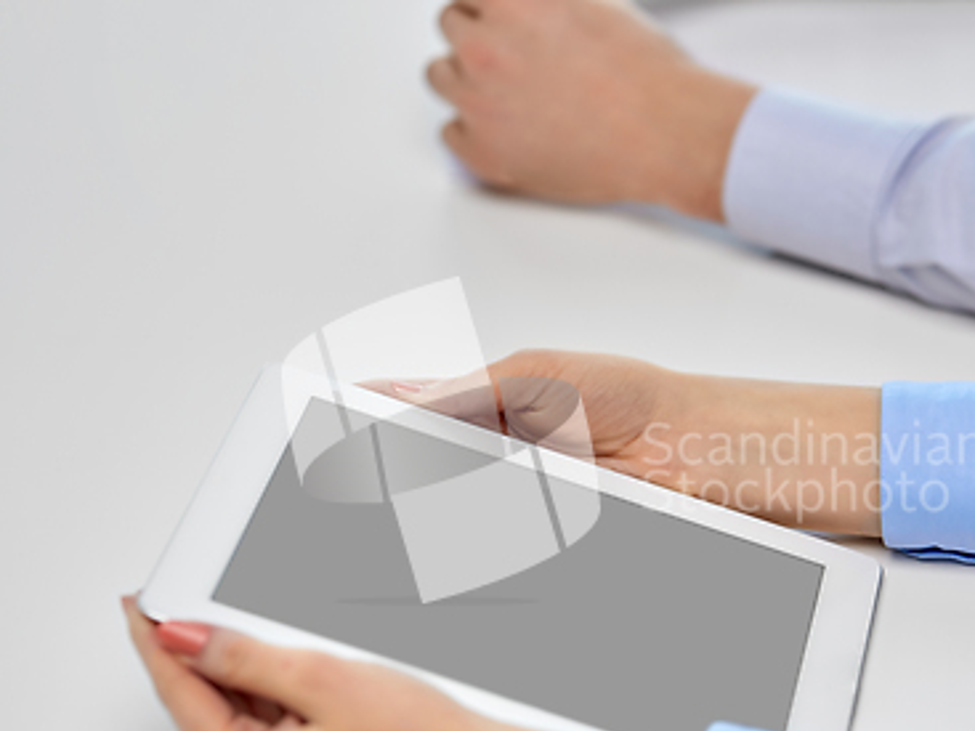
Find the depth of the tablet computer. Report lengths in centimeters.
~67.7 centimetres
Find the depth of the tablet screen located at [551, 618]. Report lengths in centimeters.
~67.7 centimetres
Find the depth of the spot at [181, 578]. Report lengths in centimeters.
~65.4 centimetres
